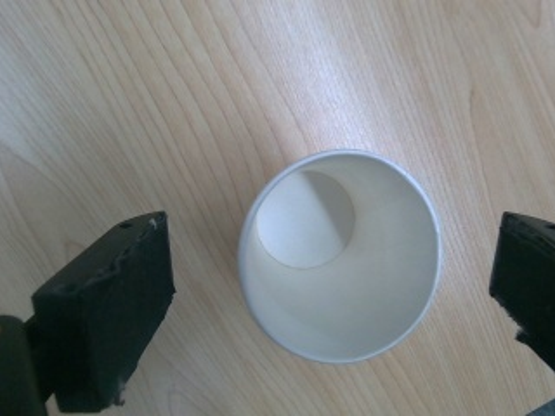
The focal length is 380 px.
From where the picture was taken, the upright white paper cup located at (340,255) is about 0.207 m away.
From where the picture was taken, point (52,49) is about 0.183 m away.
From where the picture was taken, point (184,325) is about 0.209 m away.
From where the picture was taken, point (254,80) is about 0.193 m away.
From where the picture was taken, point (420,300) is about 0.133 m away.
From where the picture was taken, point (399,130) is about 0.203 m away.
